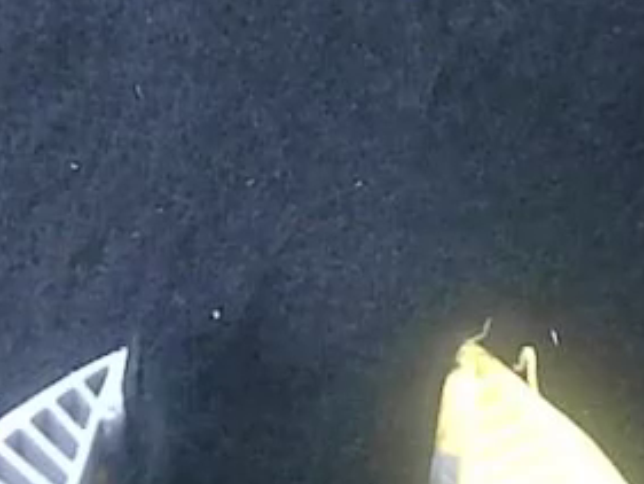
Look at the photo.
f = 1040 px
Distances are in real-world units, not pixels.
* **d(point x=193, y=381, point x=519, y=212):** 0.058 m
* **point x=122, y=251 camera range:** 0.162 m
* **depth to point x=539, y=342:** 0.165 m
